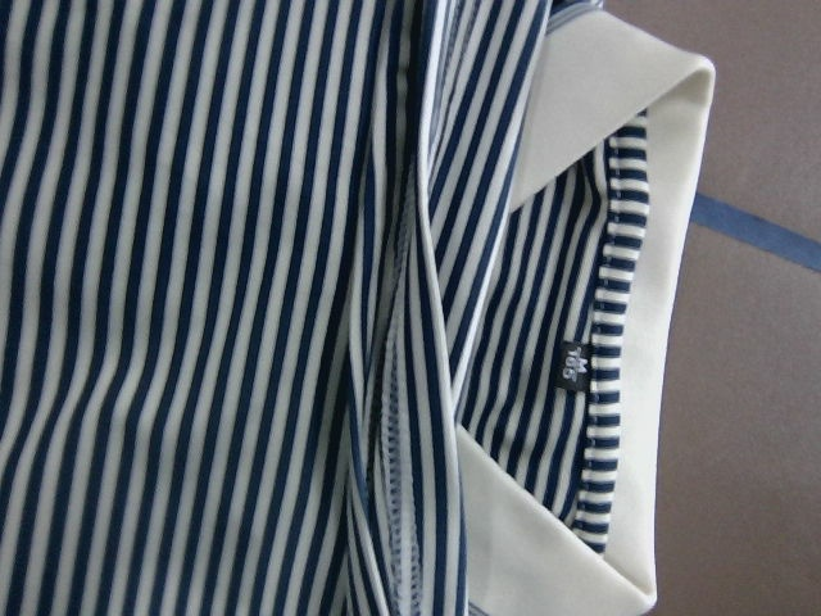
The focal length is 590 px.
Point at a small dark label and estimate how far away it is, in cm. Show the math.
Position in the image: (574, 358)
Opposite edges: (571, 389), (578, 343)
Size in pixels = √((578 − 571)² + (389 − 343)²) = 47 px
Physical size ≈ 1.3 cm
Distance from the camera = focal length × physical size ÷ size in pixels = 590 × 1.3 ÷ 47 = 16.3 cm
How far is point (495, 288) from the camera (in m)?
0.17
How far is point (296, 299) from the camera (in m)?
0.15
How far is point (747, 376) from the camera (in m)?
0.20
